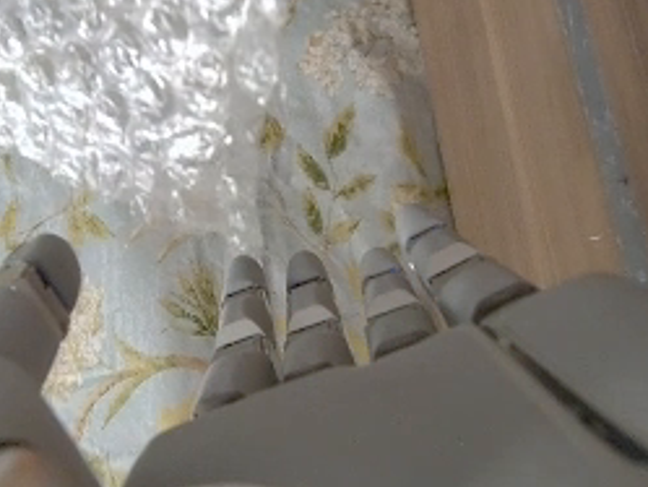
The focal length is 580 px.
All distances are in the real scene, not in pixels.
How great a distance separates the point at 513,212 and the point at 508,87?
6.8cm

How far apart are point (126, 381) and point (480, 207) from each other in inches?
11.45

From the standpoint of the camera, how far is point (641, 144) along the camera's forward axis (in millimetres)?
226

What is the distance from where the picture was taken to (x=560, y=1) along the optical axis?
0.268 metres

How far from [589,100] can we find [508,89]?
0.291ft

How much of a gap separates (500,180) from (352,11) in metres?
0.247

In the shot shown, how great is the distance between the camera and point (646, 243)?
0.233 metres

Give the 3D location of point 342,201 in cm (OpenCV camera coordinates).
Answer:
(1.1, -3.3, 49.5)

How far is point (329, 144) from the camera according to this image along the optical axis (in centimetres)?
51.0

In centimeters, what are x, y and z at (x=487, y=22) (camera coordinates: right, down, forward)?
(9.4, -12.2, 36.3)

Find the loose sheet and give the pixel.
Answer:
(87, 9)

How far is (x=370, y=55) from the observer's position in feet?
1.745

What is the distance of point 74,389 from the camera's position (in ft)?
1.465

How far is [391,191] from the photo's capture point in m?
0.499

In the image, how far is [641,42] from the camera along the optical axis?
8.50 inches
